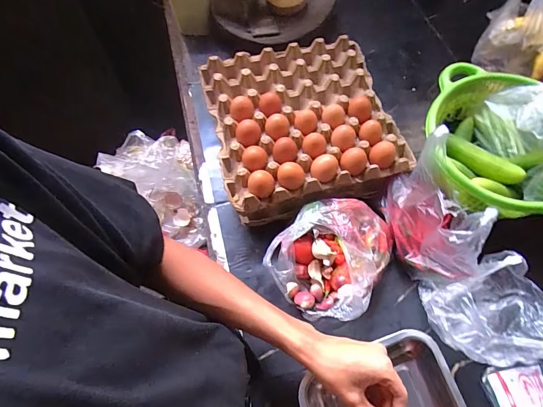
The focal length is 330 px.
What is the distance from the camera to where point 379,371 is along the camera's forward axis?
346mm

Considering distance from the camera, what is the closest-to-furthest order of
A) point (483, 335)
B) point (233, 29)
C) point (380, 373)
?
point (380, 373) < point (483, 335) < point (233, 29)

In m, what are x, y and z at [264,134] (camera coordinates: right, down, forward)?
(-0.010, -0.115, 0.545)

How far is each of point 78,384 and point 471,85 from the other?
0.626m

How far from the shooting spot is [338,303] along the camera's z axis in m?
0.476

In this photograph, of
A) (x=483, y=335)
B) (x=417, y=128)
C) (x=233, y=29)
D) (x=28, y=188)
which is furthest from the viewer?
(x=233, y=29)

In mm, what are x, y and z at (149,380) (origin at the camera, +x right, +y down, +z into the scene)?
(-89, 131, 248)

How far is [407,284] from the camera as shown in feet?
1.663

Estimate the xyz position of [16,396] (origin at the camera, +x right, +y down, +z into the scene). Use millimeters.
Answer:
(-123, 94, 168)

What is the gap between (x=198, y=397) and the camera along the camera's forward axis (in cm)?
28.9

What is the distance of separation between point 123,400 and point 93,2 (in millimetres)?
797

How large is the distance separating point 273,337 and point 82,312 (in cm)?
21.9

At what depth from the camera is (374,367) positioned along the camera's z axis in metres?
0.347

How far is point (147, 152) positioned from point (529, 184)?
0.700 meters

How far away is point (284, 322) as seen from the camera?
38.4cm

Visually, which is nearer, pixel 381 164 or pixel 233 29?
pixel 381 164

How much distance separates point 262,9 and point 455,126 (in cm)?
48.9

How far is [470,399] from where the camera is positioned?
45.1cm

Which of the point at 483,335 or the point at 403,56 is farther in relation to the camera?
the point at 403,56

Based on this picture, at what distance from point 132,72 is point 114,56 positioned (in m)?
0.051

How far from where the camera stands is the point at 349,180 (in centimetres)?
50.1

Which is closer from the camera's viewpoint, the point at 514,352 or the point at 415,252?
the point at 514,352

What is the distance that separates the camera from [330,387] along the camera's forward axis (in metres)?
0.355
